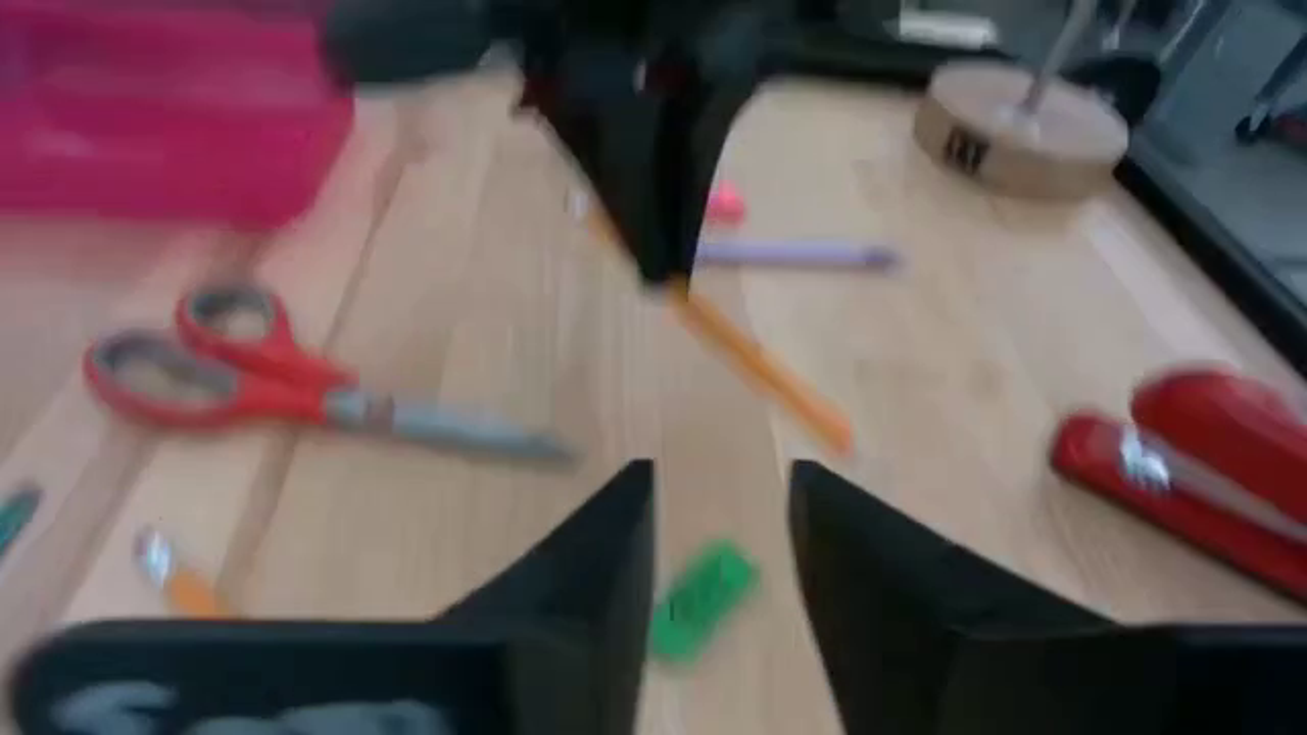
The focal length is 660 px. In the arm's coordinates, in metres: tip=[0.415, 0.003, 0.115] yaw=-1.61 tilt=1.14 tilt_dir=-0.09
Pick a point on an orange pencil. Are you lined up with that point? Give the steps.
Orange pencil: pixel (184, 584)
Going straight down, the gripper lands at: (646, 725)
Gap right in the picture ≈ -0.145 m
Gap up in the picture ≈ 0.032 m
Picture right, in the arm's axes = (cos(yaw), sin(yaw)) = (cos(-1.61), sin(-1.61)) = (-0.039, -0.999)
Picture up, in the arm's axes = (-sin(yaw), cos(yaw)) = (0.999, -0.039)
Move = gap right · picture right + gap up · picture up = -0.145 · (-0.039, -0.999) + 0.032 · (0.999, -0.039) = (0.038, 0.144) m
Goal = tip + move = (0.415, 0.003) + (0.038, 0.144) = (0.453, 0.147) m
Distance to move = √(0.038² + 0.144²) = 0.149 m
Lined up (within 0.02 m)? 0.149 ≥ 0.02, so no
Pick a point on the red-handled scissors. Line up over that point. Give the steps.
Red-handled scissors: pixel (233, 376)
Going straight down, the gripper lands at: (646, 725)
Gap right in the picture ≈ -0.163 m
Gap up in the picture ≈ 0.113 m
Picture right, in the arm's axes = (cos(yaw), sin(yaw)) = (cos(-1.61), sin(-1.61)) = (-0.039, -0.999)
Picture up, in the arm's axes = (-sin(yaw), cos(yaw)) = (0.999, -0.039)
Move = gap right · picture right + gap up · picture up = -0.163 · (-0.039, -0.999) + 0.113 · (0.999, -0.039) = (0.119, 0.158) m
Goal = tip + move = (0.415, 0.003) + (0.119, 0.158) = (0.534, 0.161) m
Distance to move = √(0.119² + 0.158²) = 0.198 m
Lined up to begin with (within 0.02 m)? 0.198 ≥ 0.02, so no
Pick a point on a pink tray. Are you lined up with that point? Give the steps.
Pink tray: pixel (178, 115)
Going straight down, the gripper lands at: (646, 725)
Gap right in the picture ≈ -0.280 m
Gap up in the picture ≈ 0.312 m
Picture right, in the arm's axes = (cos(yaw), sin(yaw)) = (cos(-1.61), sin(-1.61)) = (-0.039, -0.999)
Picture up, in the arm's axes = (-sin(yaw), cos(yaw)) = (0.999, -0.039)
Move = gap right · picture right + gap up · picture up = -0.280 · (-0.039, -0.999) + 0.312 · (0.999, -0.039) = (0.323, 0.268) m
Goal = tip + move = (0.415, 0.003) + (0.323, 0.268) = (0.738, 0.271) m
Distance to move = √(0.323² + 0.268²) = 0.420 m
Lined up (within 0.02 m)? 0.420 ≥ 0.02, so no
